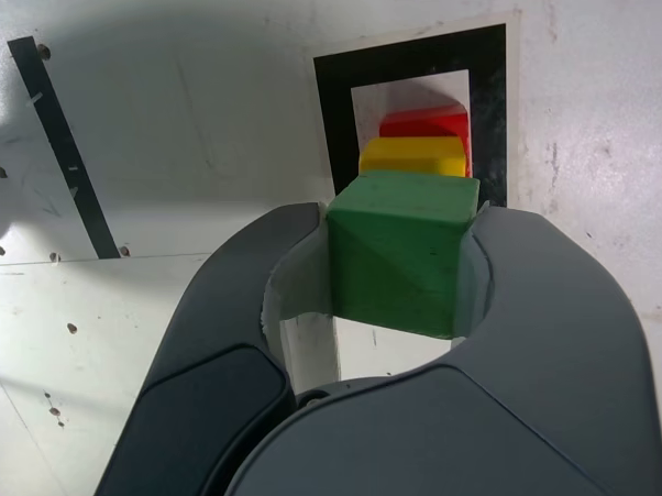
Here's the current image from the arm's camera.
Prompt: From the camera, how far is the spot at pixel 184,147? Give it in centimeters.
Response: About 26.9cm.

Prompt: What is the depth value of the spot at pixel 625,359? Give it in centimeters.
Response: About 6.2cm.

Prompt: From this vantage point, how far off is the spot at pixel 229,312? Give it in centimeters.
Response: About 8.1cm.

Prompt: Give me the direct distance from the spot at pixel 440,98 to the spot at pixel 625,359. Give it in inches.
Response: About 7.5in.

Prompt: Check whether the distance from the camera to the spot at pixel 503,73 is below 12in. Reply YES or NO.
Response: YES.

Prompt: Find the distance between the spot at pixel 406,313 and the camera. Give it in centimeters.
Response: About 11.7cm.

